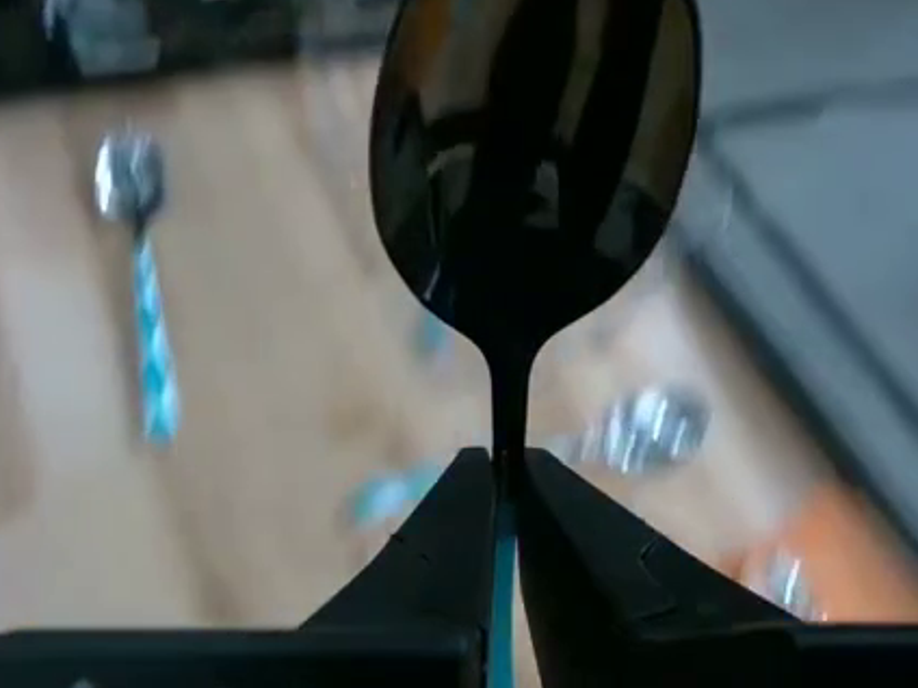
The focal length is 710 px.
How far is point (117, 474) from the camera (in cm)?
34.2
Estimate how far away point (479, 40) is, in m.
0.09
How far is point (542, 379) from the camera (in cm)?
41.7
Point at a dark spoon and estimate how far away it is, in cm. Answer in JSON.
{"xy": [538, 78], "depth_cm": 8.9}
